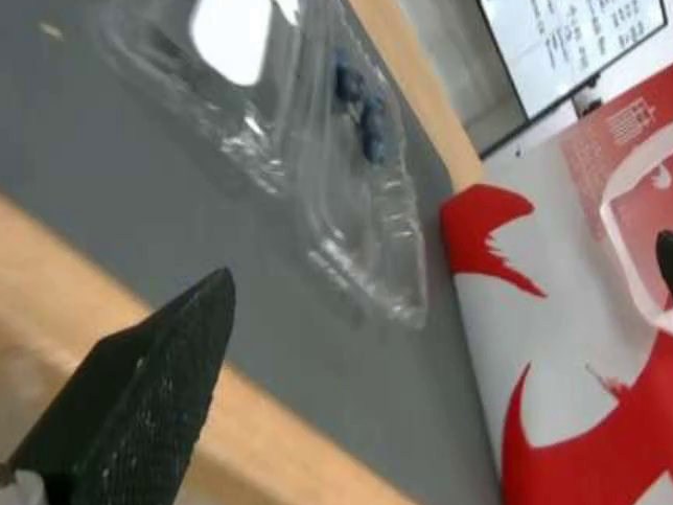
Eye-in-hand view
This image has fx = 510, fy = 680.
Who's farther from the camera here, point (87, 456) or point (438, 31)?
point (438, 31)
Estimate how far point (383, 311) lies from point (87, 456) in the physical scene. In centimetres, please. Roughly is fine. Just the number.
28
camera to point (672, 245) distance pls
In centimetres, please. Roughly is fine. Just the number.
10
